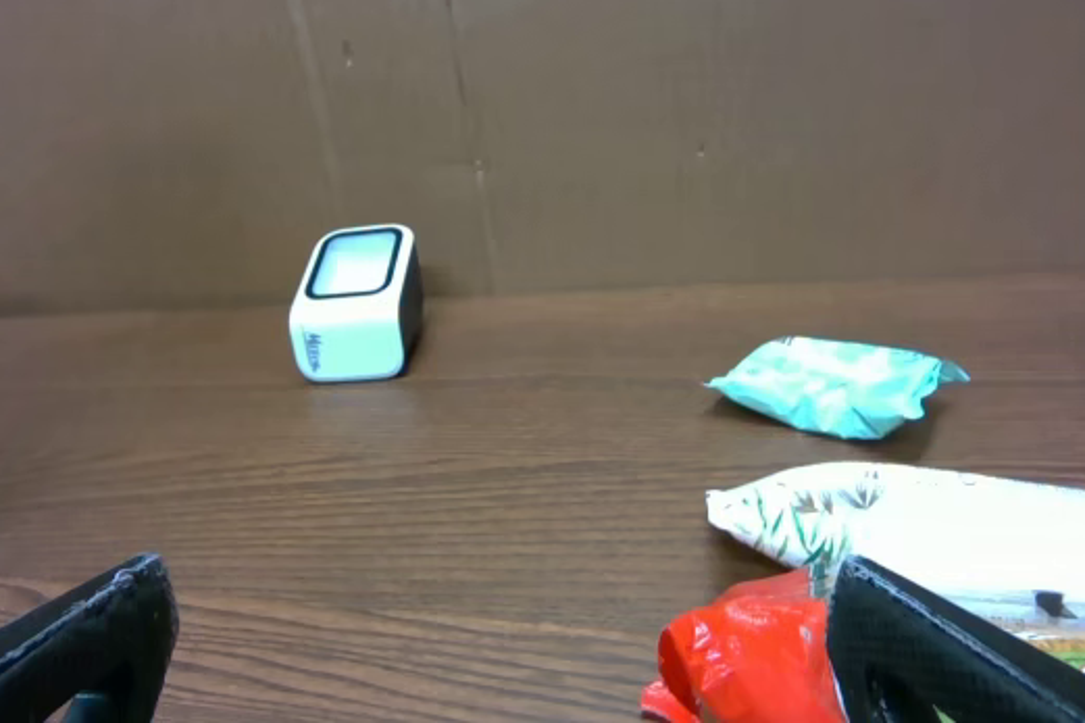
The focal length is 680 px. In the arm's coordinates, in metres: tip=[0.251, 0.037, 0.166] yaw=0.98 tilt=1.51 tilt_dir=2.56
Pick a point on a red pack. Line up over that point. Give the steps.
Red pack: at (752, 651)
Going straight down, the gripper lands: below the picture
Error right in the picture ≈ 0.065 m
Error up in the picture ≈ 0.077 m
Picture right, in the arm's axes = (cos(yaw), sin(yaw)) = (cos(0.98), sin(0.98)) = (0.557, 0.830)
Picture up, in the arm's axes = (-sin(yaw), cos(yaw)) = (-0.830, 0.557)
Move = error right · picture right + error up · picture up = 0.065 · (0.557, 0.830) + 0.077 · (-0.830, 0.557) = (-0.028, 0.097) m
Goal = tip + move = (0.251, 0.037) + (-0.028, 0.097) = (0.223, 0.134) m
Distance to move = √((-0.028)² + 0.097²) = 0.101 m
Lined up before moving (within 0.02 m)? 0.101 ≥ 0.02, so no
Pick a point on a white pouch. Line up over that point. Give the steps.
White pouch: at (965, 526)
Going straight down, the gripper lands: below the picture
Error right in the picture ≈ 0.164 m
Error up in the picture ≈ 0.132 m
Picture right, in the arm's axes = (cos(yaw), sin(yaw)) = (cos(0.98), sin(0.98)) = (0.557, 0.830)
Picture up, in the arm's axes = (-sin(yaw), cos(yaw)) = (-0.830, 0.557)
Move = error right · picture right + error up · picture up = 0.164 · (0.557, 0.830) + 0.132 · (-0.830, 0.557) = (-0.018, 0.210) m
Goal = tip + move = (0.251, 0.037) + (-0.018, 0.210) = (0.233, 0.247) m
Distance to move = √((-0.018)² + 0.210²) = 0.211 m
Lined up before moving (within 0.02 m)? 0.211 ≥ 0.02, so no
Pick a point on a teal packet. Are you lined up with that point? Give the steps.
Teal packet: at (838, 380)
Going straight down, the gripper lands: below the picture
Error right in the picture ≈ 0.180 m
Error up in the picture ≈ 0.277 m
Picture right, in the arm's axes = (cos(yaw), sin(yaw)) = (cos(0.98), sin(0.98)) = (0.557, 0.830)
Picture up, in the arm's axes = (-sin(yaw), cos(yaw)) = (-0.830, 0.557)
Move = error right · picture right + error up · picture up = 0.180 · (0.557, 0.830) + 0.277 · (-0.830, 0.557) = (-0.130, 0.304) m
Goal = tip + move = (0.251, 0.037) + (-0.130, 0.304) = (0.121, 0.341) m
Distance to move = √((-0.130)² + 0.304²) = 0.331 m
Lined up (within 0.02 m)? 0.331 ≥ 0.02, so no
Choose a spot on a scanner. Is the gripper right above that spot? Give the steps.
Scanner: at (355, 303)
Going straight down, the gripper lands: below the picture
Error right in the picture ≈ -0.130 m
Error up in the picture ≈ 0.403 m
Picture right, in the arm's axes = (cos(yaw), sin(yaw)) = (cos(0.98), sin(0.98)) = (0.557, 0.830)
Picture up, in the arm's axes = (-sin(yaw), cos(yaw)) = (-0.830, 0.557)
Move = error right · picture right + error up · picture up = -0.130 · (0.557, 0.830) + 0.403 · (-0.830, 0.557) = (-0.407, 0.117) m
Goal = tip + move = (0.251, 0.037) + (-0.407, 0.117) = (-0.156, 0.154) m
Distance to move = √((-0.407)² + 0.117²) = 0.423 m
Lined up (within 0.02 m)? 0.423 ≥ 0.02, so no
